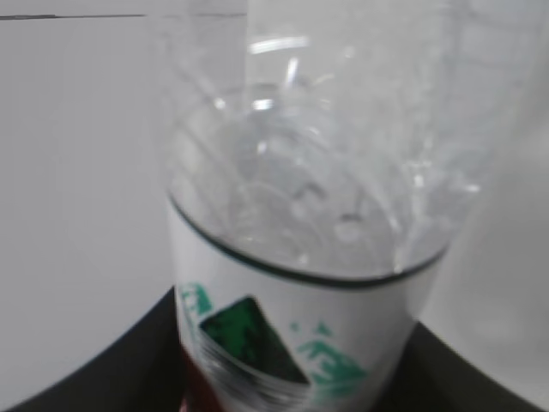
> How much distance separates the camera from the point at [111, 379], in centimeters? Roughly is fine.
7 cm.
> How far away does the point at [87, 385] sit from the point where this was shot, in centimeters? Roughly is fine.
7 cm.
> Find the distance between the point at [119, 352] and the camera. (Unit: centimeters) Roughly is fine.
8 cm.
> For the point at [543, 257] and the point at [104, 355], which is farther from the camera?
The point at [543, 257].
> Looking at this photo, what's the depth of the point at [474, 395], in centimeters? Roughly is fine.
7 cm.
> The point at [532, 365] is how far from the camera, in centimeters? Roughly is fine.
22 cm.
> Give the 3D distance separating the point at [543, 257] and the point at [104, 355]. (Unit: centimeters) Roughly is fine.
20 cm.
